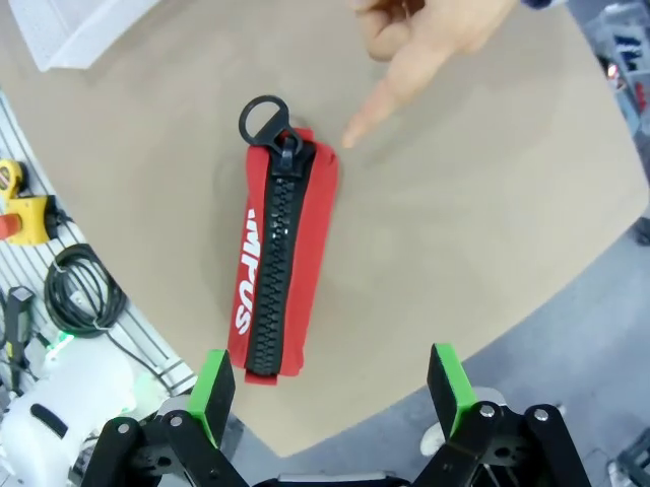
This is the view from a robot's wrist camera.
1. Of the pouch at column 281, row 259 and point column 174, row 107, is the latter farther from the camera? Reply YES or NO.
YES.
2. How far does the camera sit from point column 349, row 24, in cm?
Around 30.2 cm.
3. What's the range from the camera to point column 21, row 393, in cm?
Somewhere near 56.6 cm.
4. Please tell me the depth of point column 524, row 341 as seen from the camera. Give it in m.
Looks like 1.400 m.
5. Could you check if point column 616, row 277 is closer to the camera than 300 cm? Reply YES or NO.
YES.
